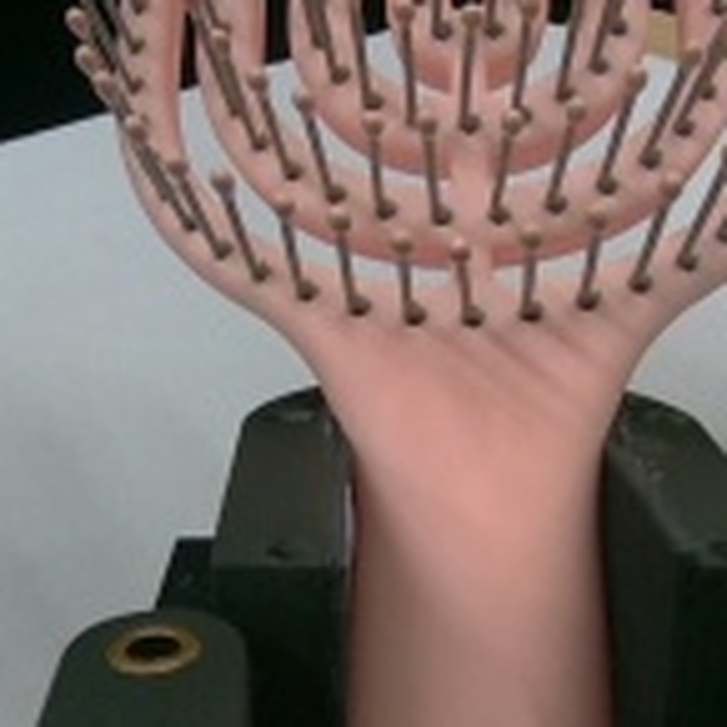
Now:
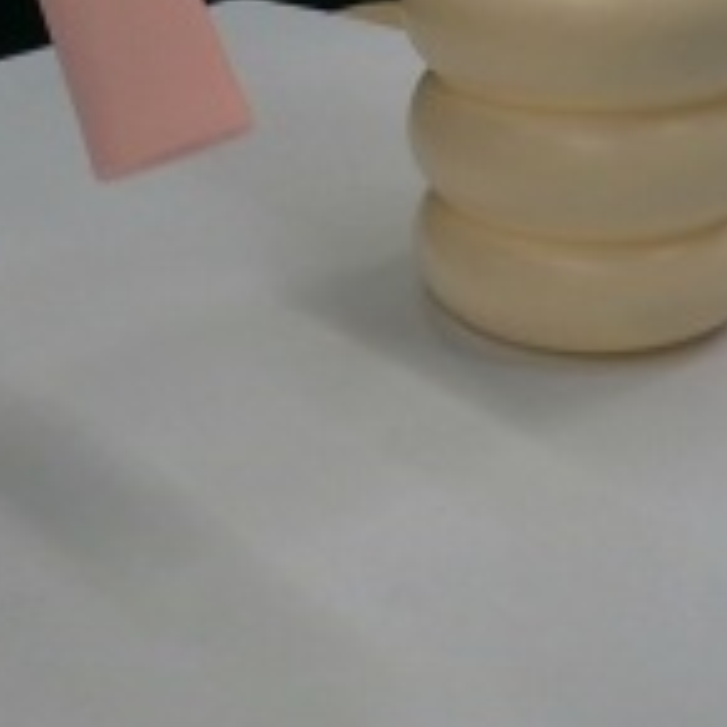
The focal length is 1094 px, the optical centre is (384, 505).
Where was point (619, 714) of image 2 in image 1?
out of view
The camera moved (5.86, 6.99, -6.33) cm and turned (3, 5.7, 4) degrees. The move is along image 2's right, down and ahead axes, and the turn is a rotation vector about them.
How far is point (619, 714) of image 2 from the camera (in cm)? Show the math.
Same point in image 1: out of view, so can't triangulate
Estimated depth ≈ 19.6 cm
